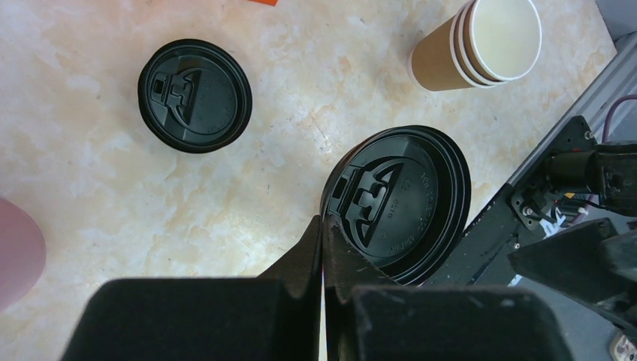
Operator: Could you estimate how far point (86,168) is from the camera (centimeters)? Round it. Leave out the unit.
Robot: 29
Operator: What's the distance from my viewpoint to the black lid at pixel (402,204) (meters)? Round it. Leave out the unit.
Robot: 0.18
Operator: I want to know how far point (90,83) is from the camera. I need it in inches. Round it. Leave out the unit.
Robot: 11
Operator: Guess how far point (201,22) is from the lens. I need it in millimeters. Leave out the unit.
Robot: 319
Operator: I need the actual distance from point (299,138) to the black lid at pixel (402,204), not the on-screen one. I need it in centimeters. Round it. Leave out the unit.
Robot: 20
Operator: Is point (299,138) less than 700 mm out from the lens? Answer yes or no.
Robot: yes
